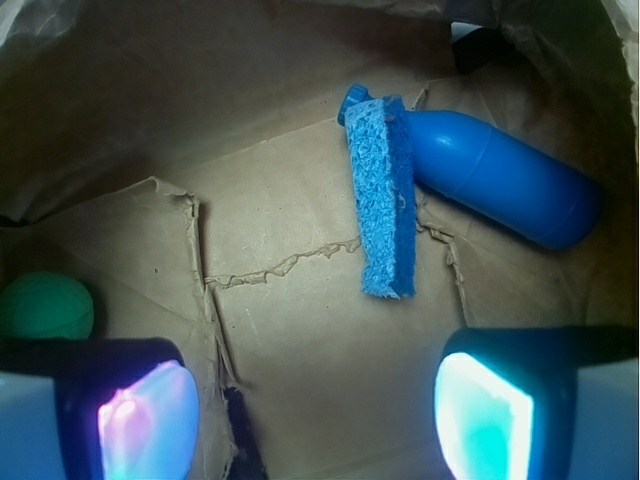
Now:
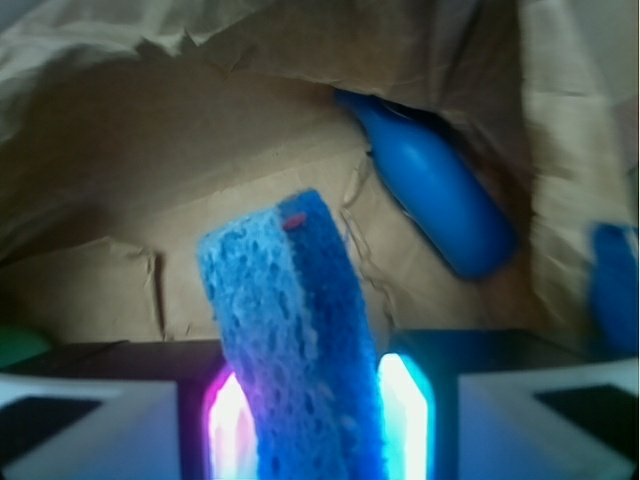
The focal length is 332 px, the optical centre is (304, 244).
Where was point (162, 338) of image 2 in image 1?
[203, 290]
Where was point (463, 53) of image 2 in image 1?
out of view
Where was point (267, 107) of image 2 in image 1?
[315, 51]
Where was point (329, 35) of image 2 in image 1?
out of view
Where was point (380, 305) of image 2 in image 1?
[439, 258]
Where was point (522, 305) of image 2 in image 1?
[602, 260]
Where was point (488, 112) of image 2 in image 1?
[555, 19]
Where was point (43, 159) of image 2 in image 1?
[94, 96]
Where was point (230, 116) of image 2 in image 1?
[277, 61]
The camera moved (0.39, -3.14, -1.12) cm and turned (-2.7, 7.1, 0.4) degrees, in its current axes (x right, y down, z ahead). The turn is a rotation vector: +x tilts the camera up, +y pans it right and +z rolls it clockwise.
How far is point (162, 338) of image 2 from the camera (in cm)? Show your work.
Match in image 1: (203, 290)
Lens distortion: small
With the camera's turn undone = (203, 290) rotated by (2.7, -7.1, -0.4) degrees = (157, 277)
Disparity in y = 277 - 338 = -61 px
Pixels from centre = 277 - 244 = 33 px
Depth = (focal length * move down - pixels from centre * move ahead) / disparity = (332 * (-3.14) - 33 * (-1.12)) / (-61) = (-1042.48 - (-36.96)) / (-61) = -1005.52 / (-61) = 16.5 cm
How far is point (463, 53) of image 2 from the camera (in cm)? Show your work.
Match in image 1: out of view, so can't triangulate
Depth by eye ≈ 8.9 cm
